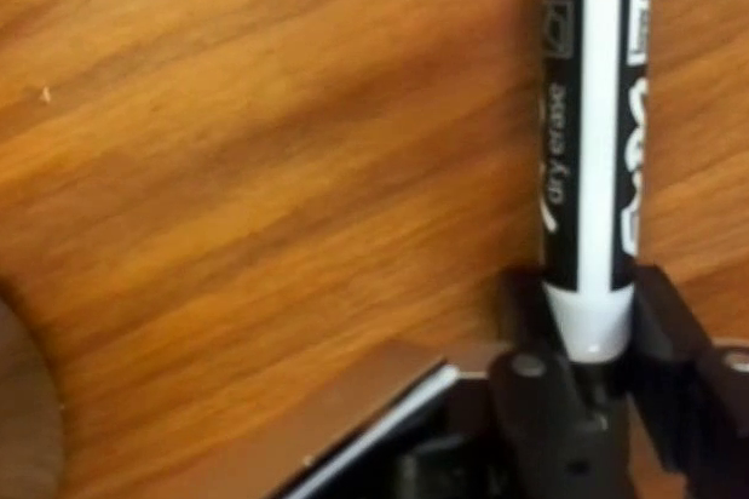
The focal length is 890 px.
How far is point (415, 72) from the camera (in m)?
0.166
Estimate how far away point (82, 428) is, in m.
0.189
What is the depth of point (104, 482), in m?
0.193
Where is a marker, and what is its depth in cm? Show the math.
Pixel: (588, 184)
Edges: (544, 77), (645, 77)
Apparent size = 645 − 544 = 101 px
True size ≈ 1.6 cm
Distance = focal length × true size ÷ apparent size = 890 × 1.6 ÷ 101 = 14.1 cm
